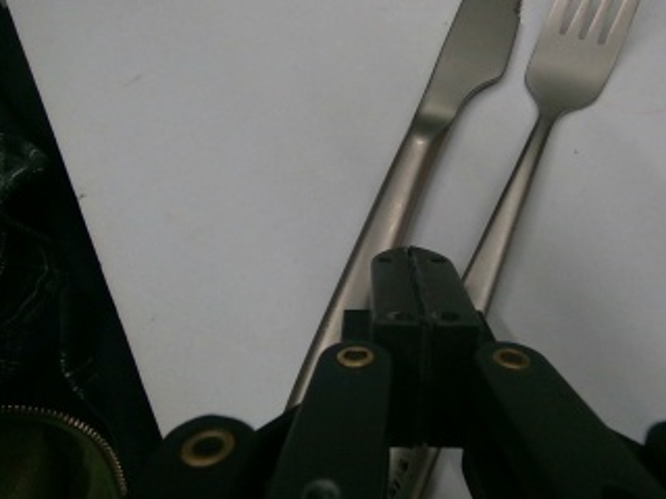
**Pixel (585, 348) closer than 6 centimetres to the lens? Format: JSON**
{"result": false}

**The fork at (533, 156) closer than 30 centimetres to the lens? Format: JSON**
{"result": true}

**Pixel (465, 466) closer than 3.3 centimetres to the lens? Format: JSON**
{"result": false}

